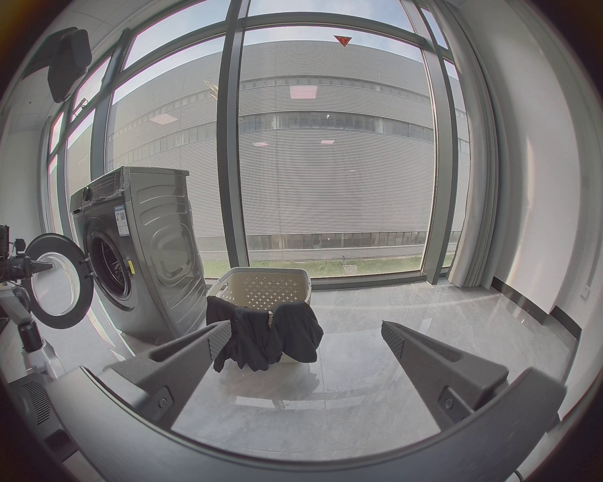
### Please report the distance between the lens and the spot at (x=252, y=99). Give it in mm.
Estimated at 824 millimetres.

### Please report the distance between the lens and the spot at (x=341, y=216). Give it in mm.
Estimated at 1082 millimetres.

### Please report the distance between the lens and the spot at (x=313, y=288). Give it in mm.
Estimated at 1153 millimetres.

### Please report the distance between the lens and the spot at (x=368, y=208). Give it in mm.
Estimated at 1067 millimetres.

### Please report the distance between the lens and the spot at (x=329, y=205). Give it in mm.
Estimated at 1058 millimetres.

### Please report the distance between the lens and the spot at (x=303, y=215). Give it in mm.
Estimated at 1077 millimetres.

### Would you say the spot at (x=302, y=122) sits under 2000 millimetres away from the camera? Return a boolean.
True

